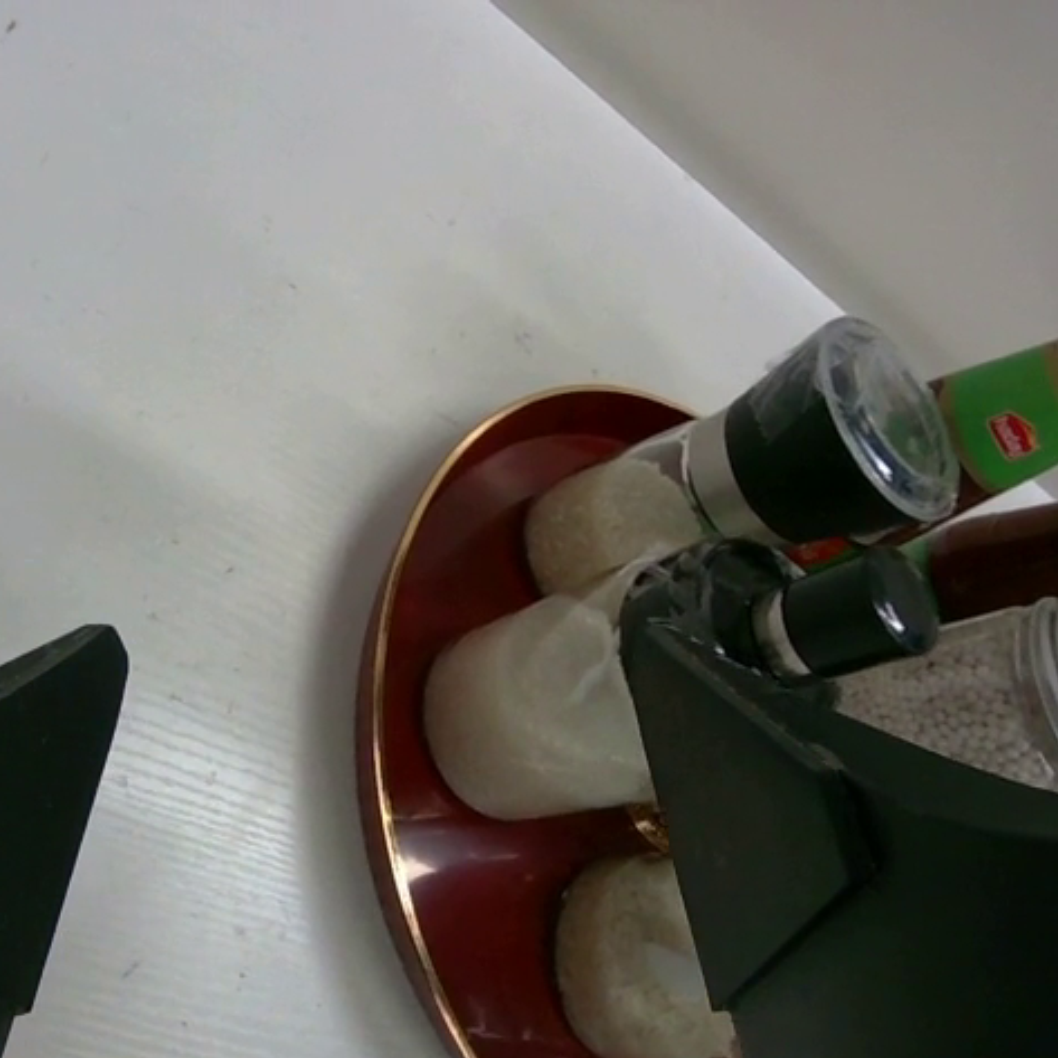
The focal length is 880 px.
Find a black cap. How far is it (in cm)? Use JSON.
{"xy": [862, 613], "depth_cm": 18.2}
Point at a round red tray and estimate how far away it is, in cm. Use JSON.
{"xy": [470, 884], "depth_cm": 27.1}
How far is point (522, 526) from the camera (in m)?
0.34
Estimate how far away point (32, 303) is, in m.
0.26
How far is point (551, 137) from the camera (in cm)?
44.8
